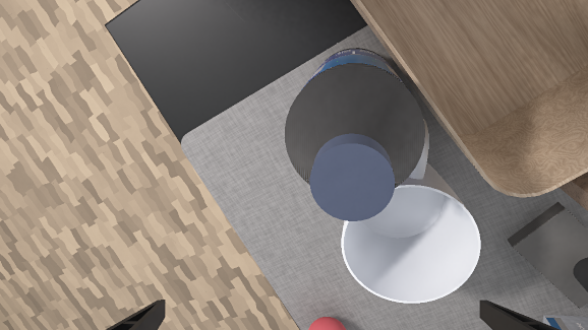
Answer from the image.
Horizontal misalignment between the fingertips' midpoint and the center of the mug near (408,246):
0.072m
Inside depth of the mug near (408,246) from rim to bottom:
0.079m
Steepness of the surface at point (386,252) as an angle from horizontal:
85°
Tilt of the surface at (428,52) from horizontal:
0°
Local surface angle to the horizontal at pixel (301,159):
62°
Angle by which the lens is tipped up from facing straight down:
21°
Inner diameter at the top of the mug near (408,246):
0.087m
